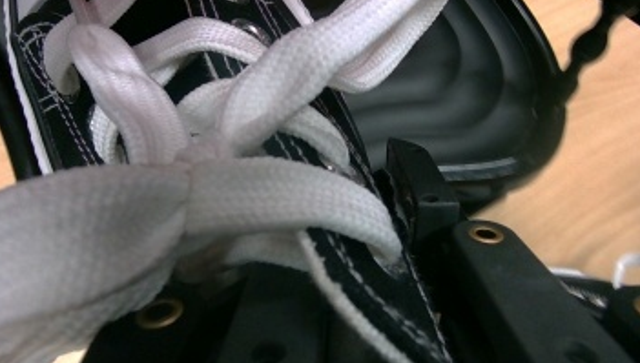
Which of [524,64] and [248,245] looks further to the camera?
[524,64]

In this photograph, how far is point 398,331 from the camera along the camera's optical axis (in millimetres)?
63

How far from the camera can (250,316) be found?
0.061m

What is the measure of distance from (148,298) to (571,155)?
36.3 cm

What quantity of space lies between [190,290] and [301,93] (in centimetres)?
4.0

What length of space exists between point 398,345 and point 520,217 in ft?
0.925

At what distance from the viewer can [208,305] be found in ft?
0.218

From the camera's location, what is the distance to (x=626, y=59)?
38.3 cm

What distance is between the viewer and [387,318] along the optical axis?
6.4cm

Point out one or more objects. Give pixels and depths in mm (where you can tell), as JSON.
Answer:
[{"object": "sneaker", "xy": [228, 72]}, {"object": "black shelf", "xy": [447, 79], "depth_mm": 232}]

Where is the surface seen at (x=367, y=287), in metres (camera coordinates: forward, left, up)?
(0.066, -0.008, -0.018)

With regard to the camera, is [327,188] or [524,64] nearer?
[327,188]

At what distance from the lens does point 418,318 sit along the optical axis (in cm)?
6.6

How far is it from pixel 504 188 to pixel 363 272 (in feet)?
0.547

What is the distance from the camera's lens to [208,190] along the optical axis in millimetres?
65

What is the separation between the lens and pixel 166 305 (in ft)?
0.217

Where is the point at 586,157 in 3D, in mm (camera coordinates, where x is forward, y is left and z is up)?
(328, -230, 21)
